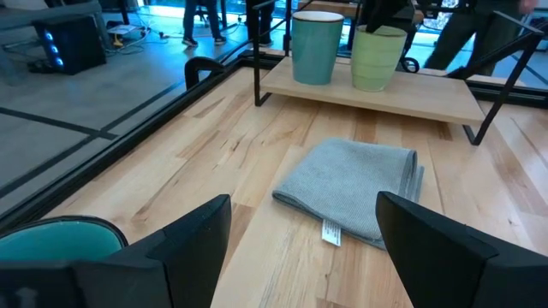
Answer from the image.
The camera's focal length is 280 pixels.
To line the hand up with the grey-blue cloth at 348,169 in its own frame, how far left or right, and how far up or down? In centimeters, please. right 8.6; down 9.0
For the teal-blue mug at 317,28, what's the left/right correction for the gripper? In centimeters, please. right 5.6
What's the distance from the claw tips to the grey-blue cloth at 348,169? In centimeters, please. 28.1
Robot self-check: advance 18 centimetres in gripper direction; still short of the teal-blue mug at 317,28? Yes
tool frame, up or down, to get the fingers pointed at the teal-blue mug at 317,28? up
